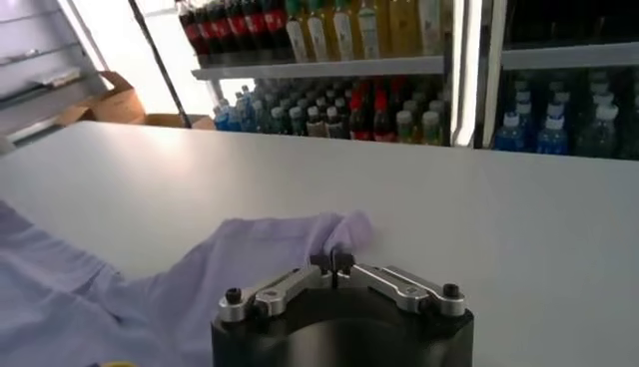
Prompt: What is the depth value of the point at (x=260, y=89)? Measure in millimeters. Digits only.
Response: 1208

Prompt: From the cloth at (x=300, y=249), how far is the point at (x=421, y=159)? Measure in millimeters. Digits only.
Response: 138

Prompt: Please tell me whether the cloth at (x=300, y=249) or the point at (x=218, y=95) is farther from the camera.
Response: point at (x=218, y=95)

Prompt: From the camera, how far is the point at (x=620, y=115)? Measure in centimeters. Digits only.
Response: 68.1

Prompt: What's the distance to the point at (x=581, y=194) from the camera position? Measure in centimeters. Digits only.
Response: 22.8

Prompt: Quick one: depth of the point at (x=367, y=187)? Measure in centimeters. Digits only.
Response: 28.7

